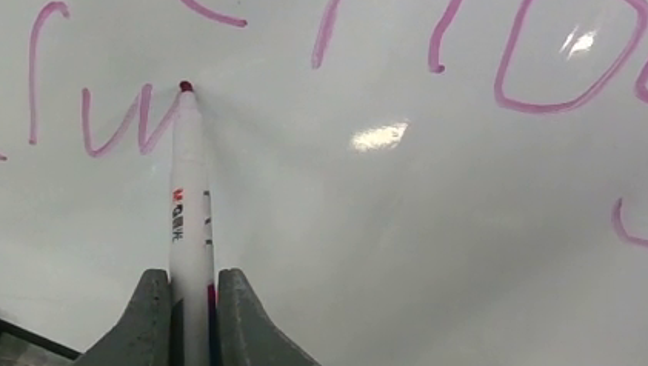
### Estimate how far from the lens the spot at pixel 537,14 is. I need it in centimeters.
It's about 17.3 centimeters away.

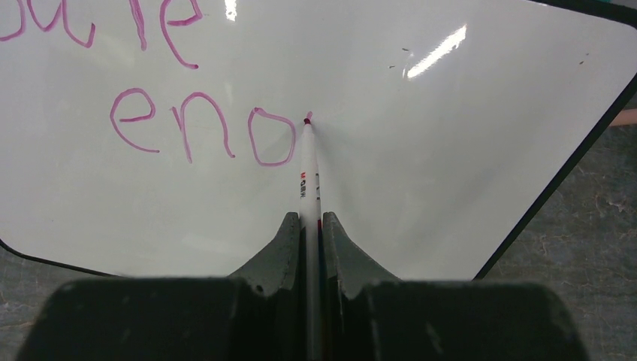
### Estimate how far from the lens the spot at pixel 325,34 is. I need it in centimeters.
It's about 16.1 centimeters away.

